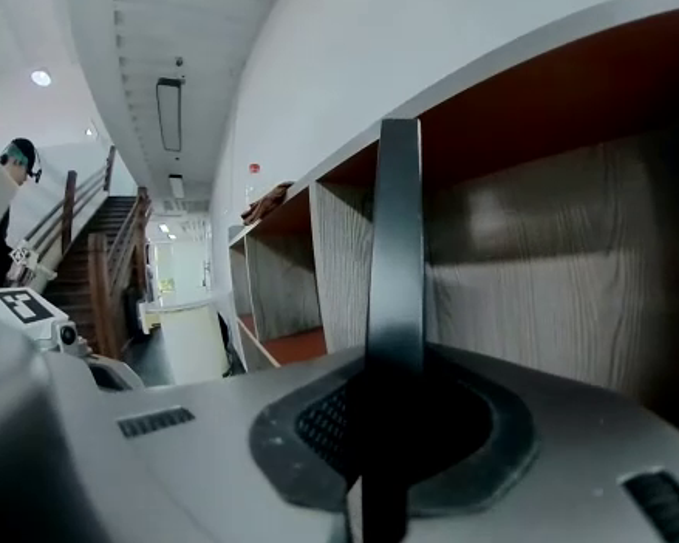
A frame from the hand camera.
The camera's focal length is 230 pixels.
Depth estimate for point (537, 140), please.
About 101 millimetres.
How far is point (246, 163) from me, looking through this camera?
About 1050 millimetres.
How far is point (460, 311) from me, looking through this camera?
About 224 millimetres.
Calculate the distance from point (265, 143) to point (365, 53).
About 582 millimetres.
From the camera, how far is point (305, 144)?
About 474 millimetres.
Estimate the real-world distance between point (246, 163) and point (460, 311).
About 1151 millimetres.
What distance separates point (305, 144) from point (537, 140)?
About 469 millimetres.
I'd like to know how much farther point (231, 79) is than point (265, 143) from where the camera is.
About 1008 millimetres.
